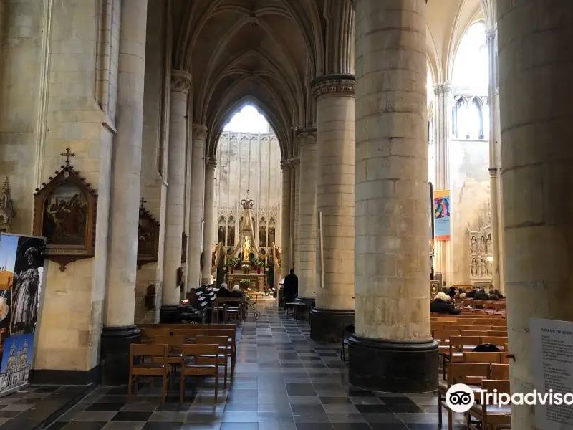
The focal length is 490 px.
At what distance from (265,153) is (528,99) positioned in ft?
134

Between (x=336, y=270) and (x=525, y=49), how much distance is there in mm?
9669

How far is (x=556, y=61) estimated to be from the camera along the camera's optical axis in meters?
3.86

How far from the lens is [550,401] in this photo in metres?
3.20

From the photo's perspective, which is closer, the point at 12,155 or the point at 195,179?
the point at 12,155

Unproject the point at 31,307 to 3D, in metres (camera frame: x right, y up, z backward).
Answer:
(-3.82, -1.39, -7.33)

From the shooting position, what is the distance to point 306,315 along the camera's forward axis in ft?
60.9

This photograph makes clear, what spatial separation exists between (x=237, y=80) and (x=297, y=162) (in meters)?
5.95

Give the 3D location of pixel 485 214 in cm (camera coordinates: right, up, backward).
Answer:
(1100, 2, -2714)

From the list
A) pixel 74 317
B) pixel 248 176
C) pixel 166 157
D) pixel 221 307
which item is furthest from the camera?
pixel 248 176

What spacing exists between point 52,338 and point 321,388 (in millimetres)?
4361

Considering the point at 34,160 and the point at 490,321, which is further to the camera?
the point at 490,321

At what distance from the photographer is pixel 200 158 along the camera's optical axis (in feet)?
80.5

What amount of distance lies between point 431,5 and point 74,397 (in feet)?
82.2

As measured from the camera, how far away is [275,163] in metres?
44.2

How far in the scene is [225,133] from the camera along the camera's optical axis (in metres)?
43.9

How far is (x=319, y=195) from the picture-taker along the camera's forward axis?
13.9m

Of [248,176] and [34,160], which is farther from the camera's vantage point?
[248,176]

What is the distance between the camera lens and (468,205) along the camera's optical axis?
90.0 ft

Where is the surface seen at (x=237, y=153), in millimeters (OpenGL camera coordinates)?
(-4411, 5568, -43949)

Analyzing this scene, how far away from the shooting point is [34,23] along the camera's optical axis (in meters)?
8.44

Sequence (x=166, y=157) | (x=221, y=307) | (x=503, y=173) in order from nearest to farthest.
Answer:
(x=503, y=173), (x=166, y=157), (x=221, y=307)

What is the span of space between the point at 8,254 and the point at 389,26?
7.01 meters
